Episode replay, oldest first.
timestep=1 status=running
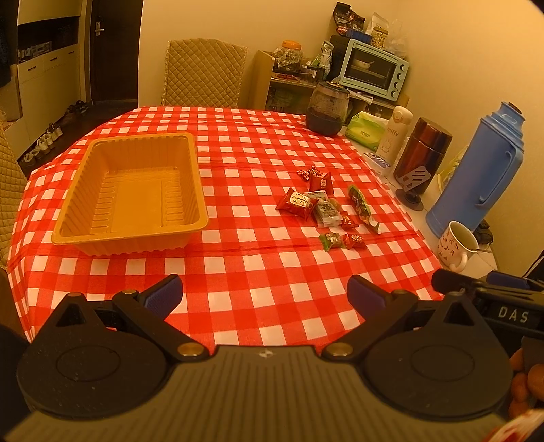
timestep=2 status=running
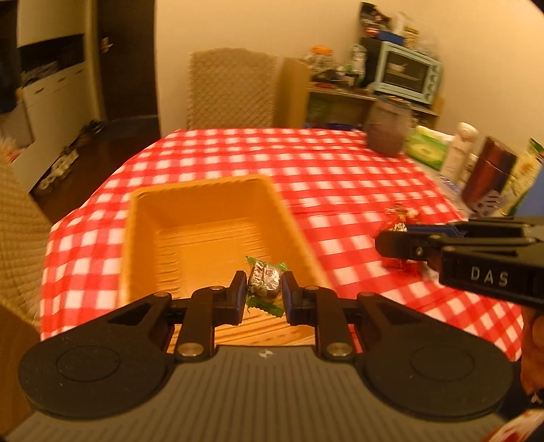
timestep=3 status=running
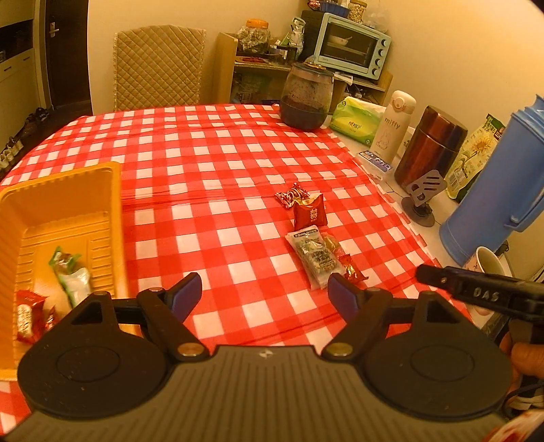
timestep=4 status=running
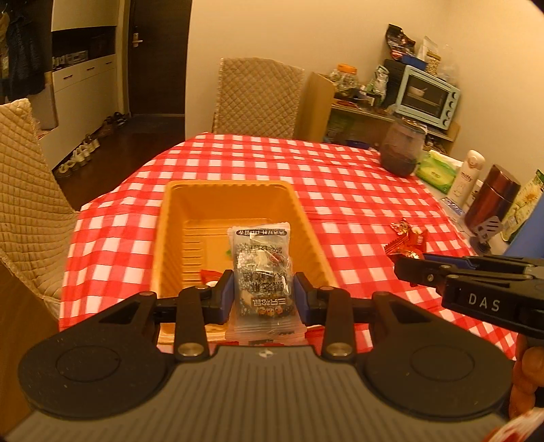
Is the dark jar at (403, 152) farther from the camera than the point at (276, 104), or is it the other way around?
the point at (276, 104)
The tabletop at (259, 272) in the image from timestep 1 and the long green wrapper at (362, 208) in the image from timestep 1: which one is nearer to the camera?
the tabletop
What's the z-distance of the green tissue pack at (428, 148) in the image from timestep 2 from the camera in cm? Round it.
66 cm
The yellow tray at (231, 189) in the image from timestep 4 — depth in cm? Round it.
43 cm
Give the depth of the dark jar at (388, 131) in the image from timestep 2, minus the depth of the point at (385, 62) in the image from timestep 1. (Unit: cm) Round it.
-59 cm
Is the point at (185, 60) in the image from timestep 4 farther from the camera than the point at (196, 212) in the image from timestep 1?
yes
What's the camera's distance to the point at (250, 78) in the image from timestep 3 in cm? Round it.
133 cm
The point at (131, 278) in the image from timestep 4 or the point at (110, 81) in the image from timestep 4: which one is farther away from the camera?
the point at (110, 81) in the image from timestep 4
